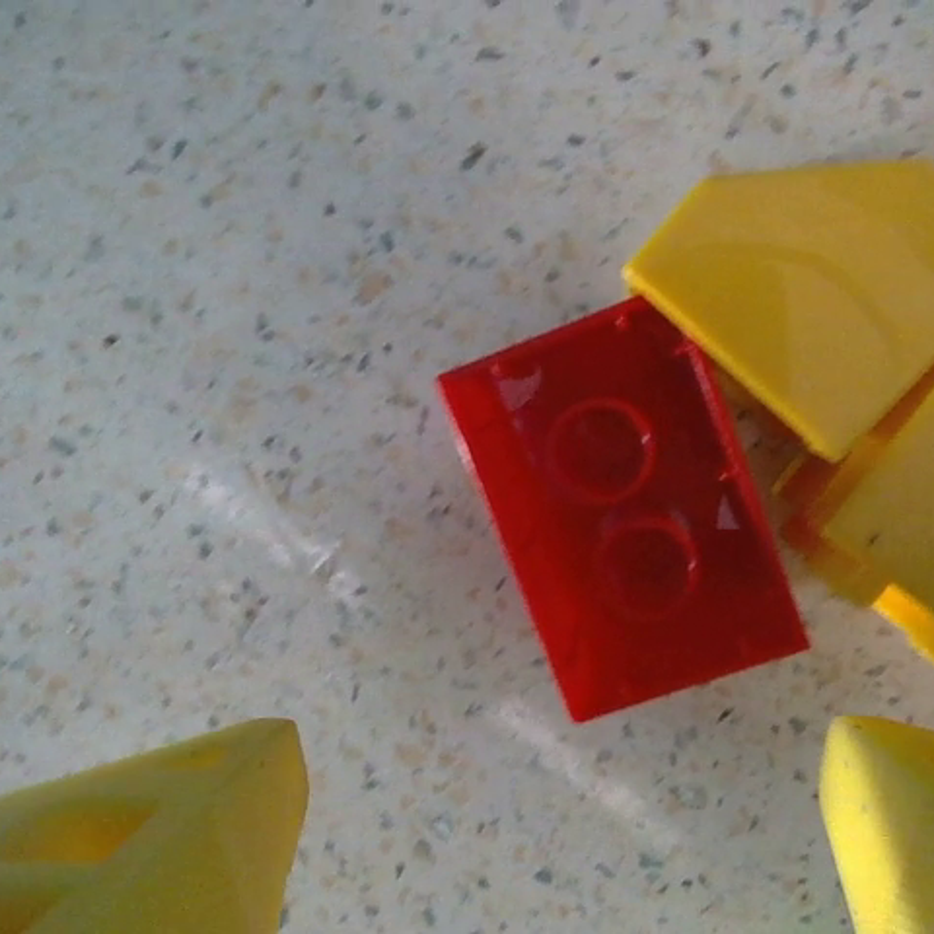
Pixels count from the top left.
Determine the lateral and vertical displacement of the end effector required to align it with the red lego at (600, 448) in the gripper's own frame. Use m. Tell me briefly. Answer: About 0.005 m right and 0.033 m up.
So how far away from us is the red lego in this picture, in m? Tell me briefly. Answer: About 0.094 m.
